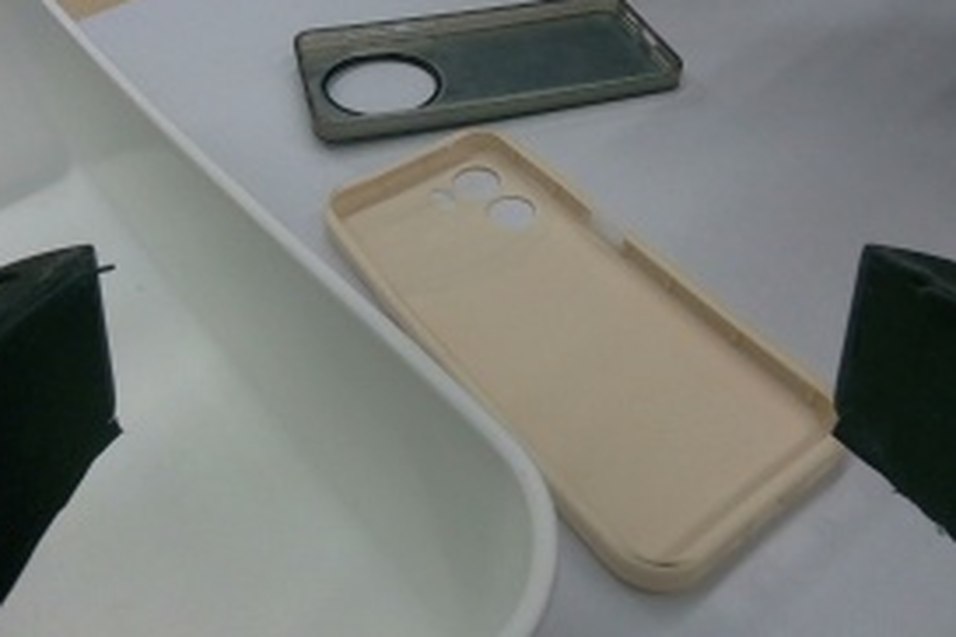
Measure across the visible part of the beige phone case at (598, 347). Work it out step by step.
Physical size ≈ 16.8 cm
Opposite edges: (427, 153), (759, 529)
Apparent size = √((759 − 427)² + (529 − 153)²) = 502 px
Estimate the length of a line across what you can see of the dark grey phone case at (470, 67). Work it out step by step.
Physical size ≈ 17.1 cm
Opposite edges: (303, 89), (668, 42)
Apparent size = √((668 − 303)² + (89 − 42)²) = 368 px
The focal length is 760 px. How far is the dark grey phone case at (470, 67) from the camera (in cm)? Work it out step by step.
Depth = focal length × physical size / apparent size = 760 × 17.1 / 368 = 35.3 cm
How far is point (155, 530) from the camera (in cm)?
19.5
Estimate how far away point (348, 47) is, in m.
0.377
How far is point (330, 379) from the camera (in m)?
0.156
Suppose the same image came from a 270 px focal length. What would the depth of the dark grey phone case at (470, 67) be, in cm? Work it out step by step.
Depth = focal length × physical size / apparent size = 270 × 17.1 / 368 = 12.5 cm
